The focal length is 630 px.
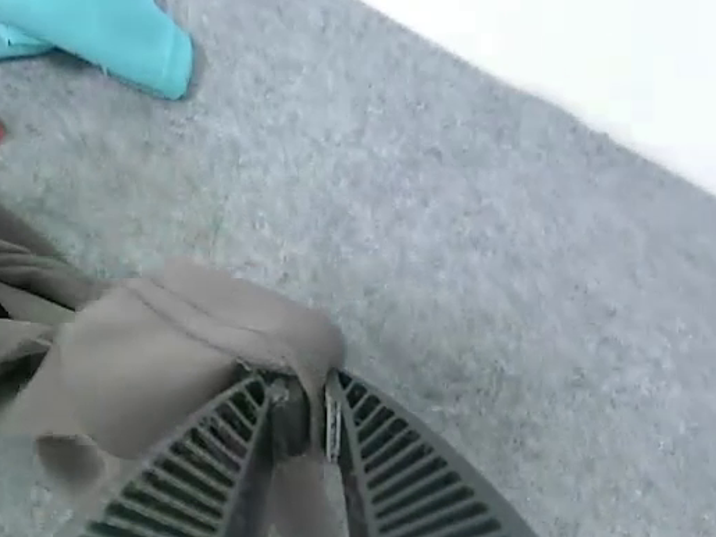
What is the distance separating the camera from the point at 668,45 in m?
0.431

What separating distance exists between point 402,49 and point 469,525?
440 millimetres

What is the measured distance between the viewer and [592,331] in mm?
431

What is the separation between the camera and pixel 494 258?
43.2 cm

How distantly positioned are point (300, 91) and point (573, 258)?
8.92 inches

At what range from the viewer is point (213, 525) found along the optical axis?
8.7 centimetres

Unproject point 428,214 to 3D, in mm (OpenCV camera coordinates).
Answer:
(49, -37, 430)

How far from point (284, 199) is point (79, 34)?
0.485 ft

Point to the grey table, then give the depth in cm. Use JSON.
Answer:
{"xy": [523, 265], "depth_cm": 43.6}

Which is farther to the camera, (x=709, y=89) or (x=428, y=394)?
(x=709, y=89)

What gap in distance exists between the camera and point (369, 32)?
47.6cm

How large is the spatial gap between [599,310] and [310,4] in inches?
12.06

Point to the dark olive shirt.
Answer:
[135, 348]

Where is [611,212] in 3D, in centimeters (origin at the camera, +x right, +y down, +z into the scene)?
(19.1, -4.2, 47.5)

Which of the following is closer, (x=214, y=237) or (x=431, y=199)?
(x=214, y=237)

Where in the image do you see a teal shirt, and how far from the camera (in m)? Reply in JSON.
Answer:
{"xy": [52, 2], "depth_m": 0.346}

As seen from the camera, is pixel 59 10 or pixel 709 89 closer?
pixel 59 10

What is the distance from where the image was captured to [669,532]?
39.3cm

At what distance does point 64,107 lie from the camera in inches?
15.29

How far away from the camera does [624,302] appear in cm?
44.7

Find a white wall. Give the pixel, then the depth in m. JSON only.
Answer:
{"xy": [592, 28], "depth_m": 0.441}
